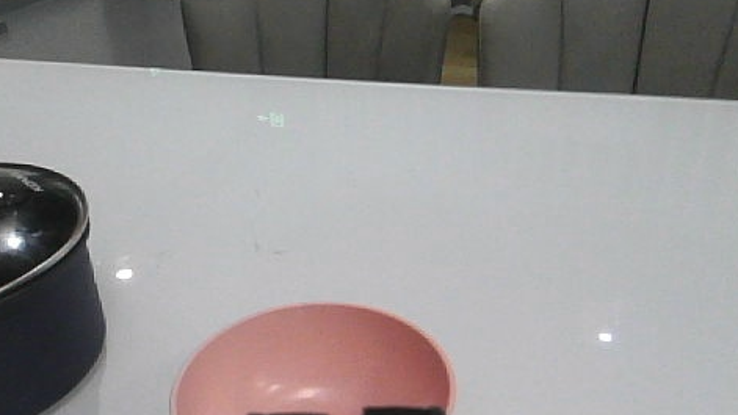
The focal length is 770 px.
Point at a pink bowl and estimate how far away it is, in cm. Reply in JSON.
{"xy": [318, 362], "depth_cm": 42.4}
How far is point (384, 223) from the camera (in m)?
0.625
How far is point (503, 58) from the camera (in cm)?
117.2
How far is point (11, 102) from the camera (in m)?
0.922
